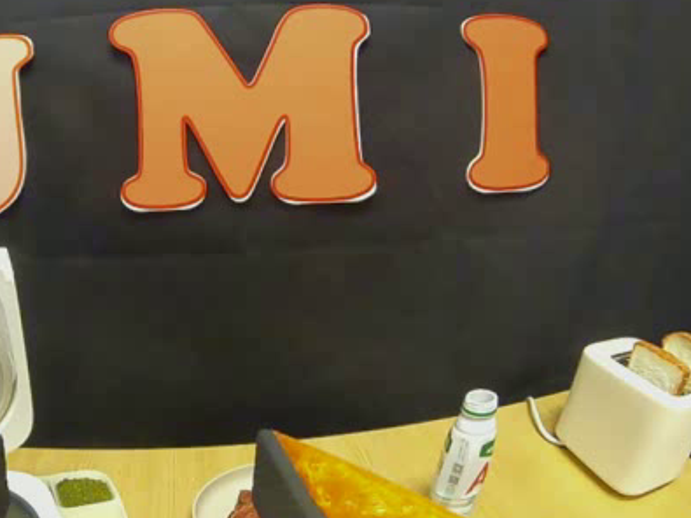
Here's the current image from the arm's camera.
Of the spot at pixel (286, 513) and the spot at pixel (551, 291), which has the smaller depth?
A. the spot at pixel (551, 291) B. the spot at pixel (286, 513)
B
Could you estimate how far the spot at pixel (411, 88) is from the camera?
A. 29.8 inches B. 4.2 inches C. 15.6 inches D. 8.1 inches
A
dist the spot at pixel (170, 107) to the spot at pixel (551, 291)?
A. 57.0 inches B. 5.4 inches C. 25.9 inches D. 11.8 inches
C
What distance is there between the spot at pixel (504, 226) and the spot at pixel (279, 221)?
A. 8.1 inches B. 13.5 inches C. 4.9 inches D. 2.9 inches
B
